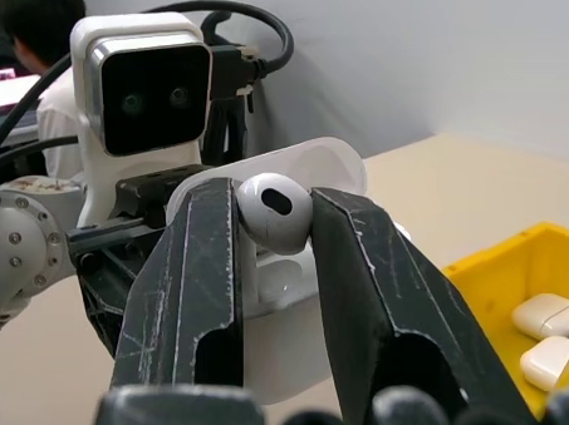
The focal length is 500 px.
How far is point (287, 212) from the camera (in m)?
0.095
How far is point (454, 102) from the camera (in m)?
0.816
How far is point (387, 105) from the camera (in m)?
0.938
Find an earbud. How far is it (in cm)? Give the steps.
Pixel: (275, 207)
Edges: (274, 173), (274, 252)
Size in pixels = 252 - 173 = 79 px
Physical size ≈ 1.5 cm
Distance = focal length * physical size / size in pixels = 500 * 1.5 / 79 = 9.5 cm
